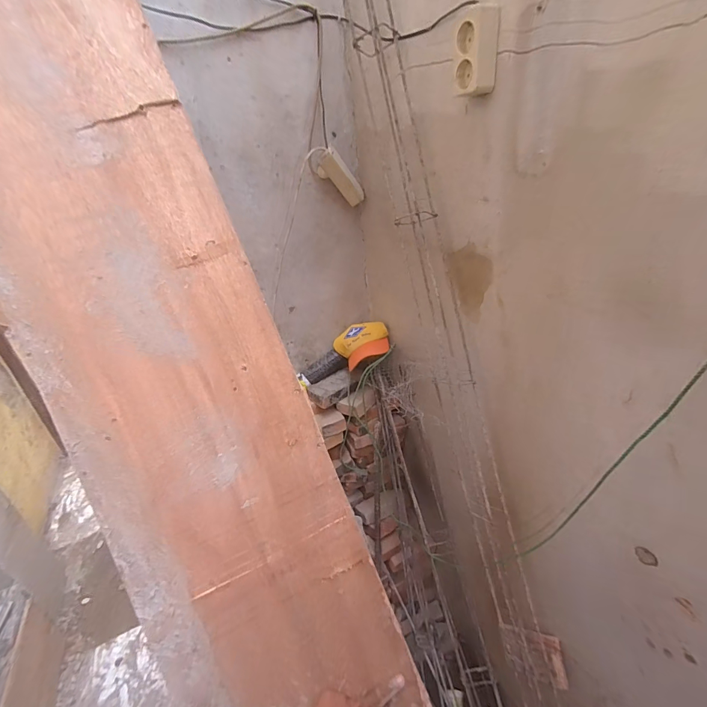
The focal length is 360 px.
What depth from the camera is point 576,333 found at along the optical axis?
585 mm

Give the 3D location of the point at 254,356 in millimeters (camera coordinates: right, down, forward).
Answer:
(-147, 5, 527)

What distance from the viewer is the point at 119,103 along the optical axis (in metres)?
0.51

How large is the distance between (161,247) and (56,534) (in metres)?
2.48

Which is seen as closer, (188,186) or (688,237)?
(688,237)

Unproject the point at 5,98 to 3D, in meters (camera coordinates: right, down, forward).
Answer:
(-0.471, -0.344, 0.480)

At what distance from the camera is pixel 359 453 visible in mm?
1107

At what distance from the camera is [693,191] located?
404 millimetres

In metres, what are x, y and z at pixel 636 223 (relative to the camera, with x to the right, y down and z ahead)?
(0.368, -0.169, 0.463)

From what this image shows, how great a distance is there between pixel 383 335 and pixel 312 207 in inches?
17.26

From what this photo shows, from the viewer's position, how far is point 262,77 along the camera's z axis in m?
0.84

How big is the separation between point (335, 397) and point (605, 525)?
72.8 cm

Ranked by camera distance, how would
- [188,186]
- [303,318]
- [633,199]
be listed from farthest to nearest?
[303,318] > [188,186] > [633,199]

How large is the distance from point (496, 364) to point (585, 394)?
0.617ft

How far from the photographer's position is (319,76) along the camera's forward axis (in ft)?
2.96

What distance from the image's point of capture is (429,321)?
0.84 metres

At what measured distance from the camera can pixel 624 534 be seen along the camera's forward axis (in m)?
0.61

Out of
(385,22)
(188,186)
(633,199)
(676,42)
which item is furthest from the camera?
(385,22)

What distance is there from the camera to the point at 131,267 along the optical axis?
49.7cm

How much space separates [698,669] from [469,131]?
38.63 inches

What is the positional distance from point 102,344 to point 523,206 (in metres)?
0.68

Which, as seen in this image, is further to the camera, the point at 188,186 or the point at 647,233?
the point at 188,186

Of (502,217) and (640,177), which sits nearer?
(640,177)
